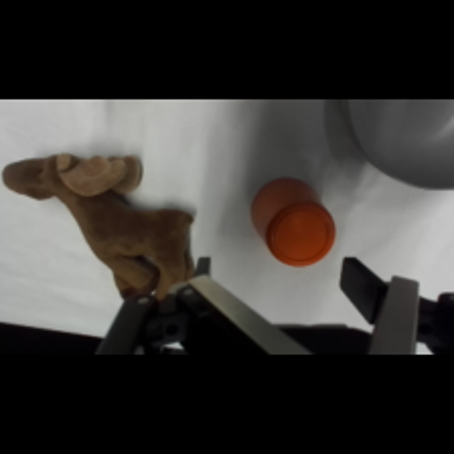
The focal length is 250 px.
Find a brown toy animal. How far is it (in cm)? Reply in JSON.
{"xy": [120, 236], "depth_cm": 24.3}
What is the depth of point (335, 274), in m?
0.299
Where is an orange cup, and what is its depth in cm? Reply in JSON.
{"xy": [286, 213], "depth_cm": 20.7}
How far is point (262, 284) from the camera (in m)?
0.307
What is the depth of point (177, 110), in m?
0.254
